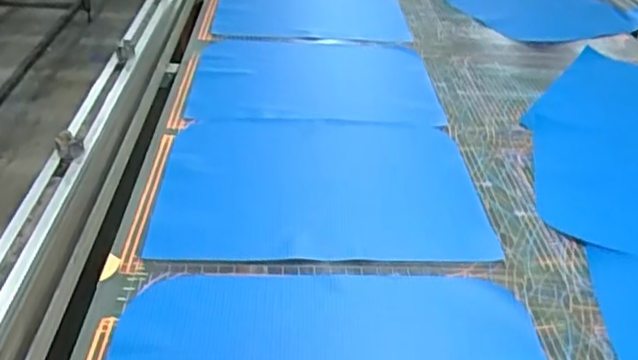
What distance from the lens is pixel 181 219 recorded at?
0.82 m

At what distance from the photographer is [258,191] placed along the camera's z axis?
868 millimetres

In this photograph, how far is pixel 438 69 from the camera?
1.22 m

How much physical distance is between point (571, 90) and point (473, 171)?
1.114ft

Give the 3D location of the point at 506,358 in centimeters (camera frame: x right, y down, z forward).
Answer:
(19.9, 18.9, 64.5)

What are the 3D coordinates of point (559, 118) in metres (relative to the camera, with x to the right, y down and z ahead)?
(0.417, -0.107, 1.050)

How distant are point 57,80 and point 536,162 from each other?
2.32m

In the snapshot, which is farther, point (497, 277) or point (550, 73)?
point (550, 73)

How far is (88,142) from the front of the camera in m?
0.95

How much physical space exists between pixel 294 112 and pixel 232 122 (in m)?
0.11

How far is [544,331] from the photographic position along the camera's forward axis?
2.201 feet

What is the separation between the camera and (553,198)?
3.173 ft

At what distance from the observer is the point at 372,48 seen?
4.316 feet

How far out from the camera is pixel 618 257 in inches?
29.87

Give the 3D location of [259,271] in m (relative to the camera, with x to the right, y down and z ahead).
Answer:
(-0.072, 0.109, 0.736)

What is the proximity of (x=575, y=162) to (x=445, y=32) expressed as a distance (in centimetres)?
52.3

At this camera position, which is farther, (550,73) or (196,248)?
(550,73)

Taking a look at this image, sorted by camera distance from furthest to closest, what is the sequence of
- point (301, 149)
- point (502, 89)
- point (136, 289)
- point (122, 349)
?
point (502, 89)
point (301, 149)
point (136, 289)
point (122, 349)

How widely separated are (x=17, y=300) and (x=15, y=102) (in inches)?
77.37

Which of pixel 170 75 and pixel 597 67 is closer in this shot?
pixel 597 67

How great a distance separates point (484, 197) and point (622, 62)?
56.8 cm

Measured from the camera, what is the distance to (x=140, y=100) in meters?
1.23

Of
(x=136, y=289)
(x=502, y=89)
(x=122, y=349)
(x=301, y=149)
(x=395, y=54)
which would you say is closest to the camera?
(x=122, y=349)
